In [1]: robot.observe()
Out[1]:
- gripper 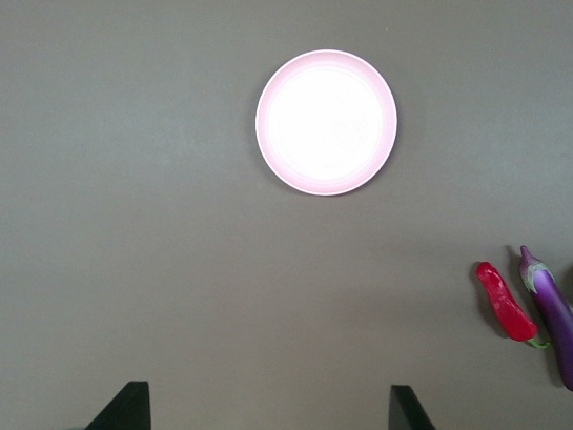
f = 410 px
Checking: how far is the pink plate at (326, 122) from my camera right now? 586mm.
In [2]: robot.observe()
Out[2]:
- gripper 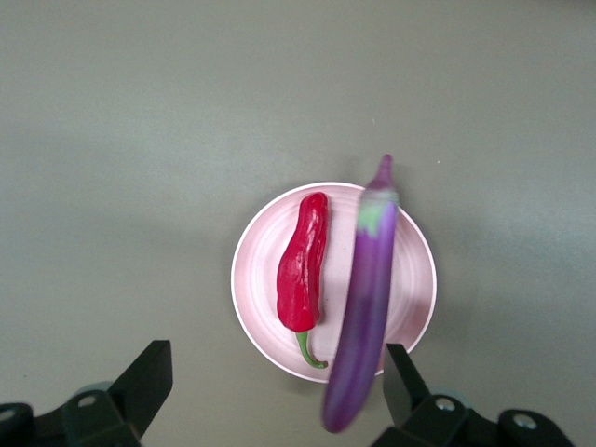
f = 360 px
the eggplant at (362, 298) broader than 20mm Yes.
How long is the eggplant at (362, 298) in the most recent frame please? 252mm.
